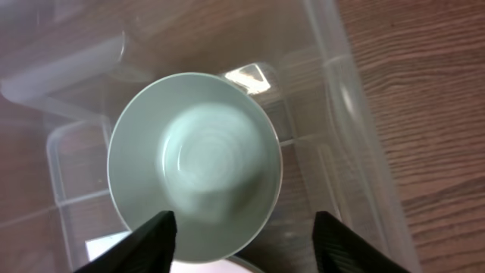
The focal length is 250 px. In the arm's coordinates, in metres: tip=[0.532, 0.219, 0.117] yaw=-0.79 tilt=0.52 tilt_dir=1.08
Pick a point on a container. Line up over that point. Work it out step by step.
Container: pixel (85, 54)
Spot straight below the gripper: (261, 191)
Offset right in the image ≈ -0.191 m
Offset up in the image ≈ 0.133 m
Image right, in the arm's axes = (cos(yaw), sin(yaw)) = (cos(-0.79), sin(-0.79)) = (0.704, -0.710)
Image up, in the arm's axes = (-sin(yaw), cos(yaw)) = (0.710, 0.704)
Move = offset right × image right + offset up × image up = -0.191 × (0.704, -0.710) + 0.133 × (0.710, 0.704) = (-0.040, 0.229) m
Target = tip + move = (0.532, 0.219) + (-0.040, 0.229) = (0.492, 0.448) m
Distance to move = √((-0.040)² + 0.229²) = 0.232 m
Lined up to begin with (within 0.02 m)? 0.232 ≥ 0.02, so no
